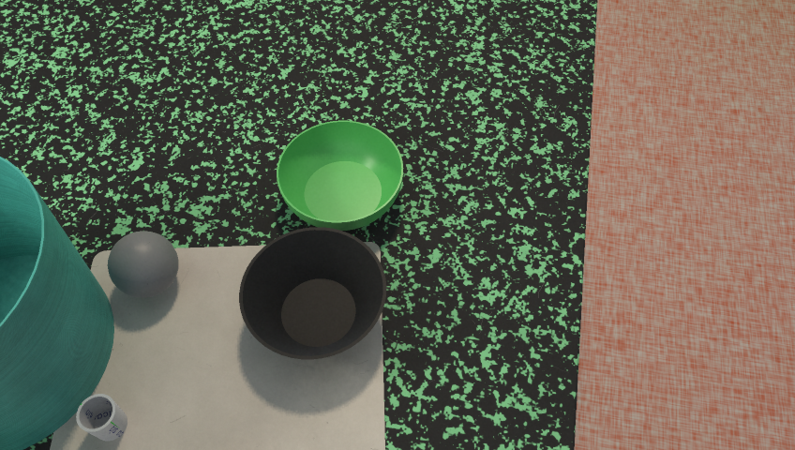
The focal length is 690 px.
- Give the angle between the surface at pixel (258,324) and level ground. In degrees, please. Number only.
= 60
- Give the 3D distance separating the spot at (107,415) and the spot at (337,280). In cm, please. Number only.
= 24.9
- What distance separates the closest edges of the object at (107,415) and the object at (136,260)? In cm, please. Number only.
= 10.1
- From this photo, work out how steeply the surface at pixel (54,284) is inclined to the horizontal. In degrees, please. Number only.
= 87
